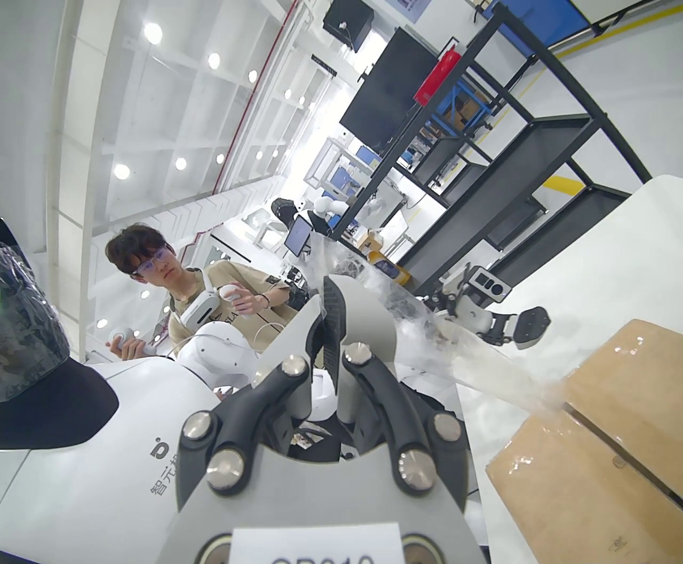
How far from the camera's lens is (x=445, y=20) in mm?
2659

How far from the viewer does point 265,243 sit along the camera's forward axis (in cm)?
501.9

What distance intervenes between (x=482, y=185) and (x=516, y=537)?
3.016 ft

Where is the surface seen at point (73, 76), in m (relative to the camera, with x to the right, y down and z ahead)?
(-2.715, -2.190, 2.283)

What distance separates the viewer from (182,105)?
349.8cm

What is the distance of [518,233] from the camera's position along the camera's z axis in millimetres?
1420

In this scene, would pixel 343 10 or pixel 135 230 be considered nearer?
pixel 135 230

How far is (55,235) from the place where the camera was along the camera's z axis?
9.486 ft

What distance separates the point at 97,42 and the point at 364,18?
292.8cm

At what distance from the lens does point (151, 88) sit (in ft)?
9.712

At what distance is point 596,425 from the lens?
229mm

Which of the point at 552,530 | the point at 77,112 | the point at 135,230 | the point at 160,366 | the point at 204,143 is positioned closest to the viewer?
the point at 552,530

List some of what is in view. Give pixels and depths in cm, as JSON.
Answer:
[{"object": "box", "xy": [597, 453], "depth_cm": 21.4}]

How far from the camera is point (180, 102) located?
11.284 feet

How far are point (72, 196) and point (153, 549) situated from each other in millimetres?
4039

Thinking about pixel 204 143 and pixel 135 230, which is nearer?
pixel 135 230

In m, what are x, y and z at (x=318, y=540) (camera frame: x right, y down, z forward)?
(-0.003, 0.047, 0.046)

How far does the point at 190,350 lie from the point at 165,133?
4.439 m
